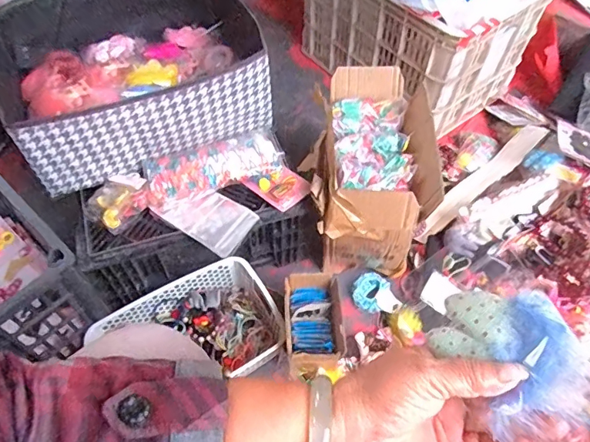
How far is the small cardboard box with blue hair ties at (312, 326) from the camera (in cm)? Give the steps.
Endpoints: (300, 274), (314, 375)
Actual size ≈ 17.2 cm
Size in the image = sqrt((314 - 300)^2 + (375 - 274)^2) = 102 px
Focal length ≈ 460 px
Depth = focal length * actual size / size in the image = 460 * 17.2 / 102 = 77.6 cm
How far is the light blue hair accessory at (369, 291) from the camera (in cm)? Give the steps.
Endpoints: (375, 272), (362, 310)
Actual size ≈ 7.6 cm
Size in the image = sqrt((375 - 362)^2 + (310 - 272)^2) = 40 px
Depth = focal length * actual size / size in the image = 460 * 7.6 / 40 = 87.4 cm
